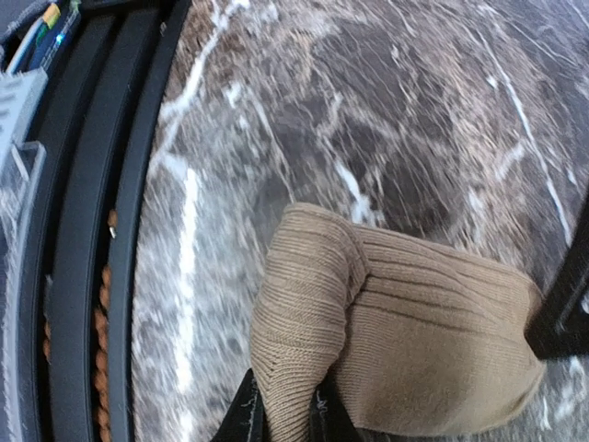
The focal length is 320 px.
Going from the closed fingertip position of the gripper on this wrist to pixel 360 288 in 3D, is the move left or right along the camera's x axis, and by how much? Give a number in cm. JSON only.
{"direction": "right", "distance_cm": 2.4}

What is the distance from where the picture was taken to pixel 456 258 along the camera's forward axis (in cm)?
10.6

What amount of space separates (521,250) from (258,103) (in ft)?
0.440

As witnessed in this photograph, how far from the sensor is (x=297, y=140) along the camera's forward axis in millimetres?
124

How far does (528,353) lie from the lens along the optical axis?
92 millimetres

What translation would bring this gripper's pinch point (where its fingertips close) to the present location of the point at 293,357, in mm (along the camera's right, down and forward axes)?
(1, -18, -20)

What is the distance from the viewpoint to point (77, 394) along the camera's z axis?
0.092 metres

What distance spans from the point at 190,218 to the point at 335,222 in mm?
54

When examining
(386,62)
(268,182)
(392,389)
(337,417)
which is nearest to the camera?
(337,417)

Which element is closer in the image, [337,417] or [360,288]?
[337,417]

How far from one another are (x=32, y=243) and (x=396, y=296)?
0.489 feet

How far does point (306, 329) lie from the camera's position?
7.7cm

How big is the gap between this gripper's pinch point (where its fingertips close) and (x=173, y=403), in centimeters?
4.3

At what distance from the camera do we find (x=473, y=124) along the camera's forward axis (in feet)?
0.428

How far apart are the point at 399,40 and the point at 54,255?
7.85 inches

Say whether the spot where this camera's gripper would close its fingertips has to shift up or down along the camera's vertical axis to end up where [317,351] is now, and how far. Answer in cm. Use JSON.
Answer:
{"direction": "up", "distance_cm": 1.9}

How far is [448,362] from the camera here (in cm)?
9.3

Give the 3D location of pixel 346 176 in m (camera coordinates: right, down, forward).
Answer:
(0.023, -0.017, 0.120)

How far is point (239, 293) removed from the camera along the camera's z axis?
0.350 feet

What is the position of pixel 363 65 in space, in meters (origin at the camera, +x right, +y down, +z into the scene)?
(0.037, -0.075, 0.137)

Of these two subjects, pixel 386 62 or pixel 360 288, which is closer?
pixel 360 288

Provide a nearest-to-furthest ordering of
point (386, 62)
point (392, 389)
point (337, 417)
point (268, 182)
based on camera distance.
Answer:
point (337, 417)
point (392, 389)
point (268, 182)
point (386, 62)

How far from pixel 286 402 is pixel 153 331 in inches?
2.30

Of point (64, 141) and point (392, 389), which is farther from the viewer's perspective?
point (64, 141)

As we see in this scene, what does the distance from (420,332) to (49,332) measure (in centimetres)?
14.3

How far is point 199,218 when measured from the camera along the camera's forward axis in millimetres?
114

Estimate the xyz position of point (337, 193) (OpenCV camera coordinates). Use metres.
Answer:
(0.019, -0.010, 0.118)
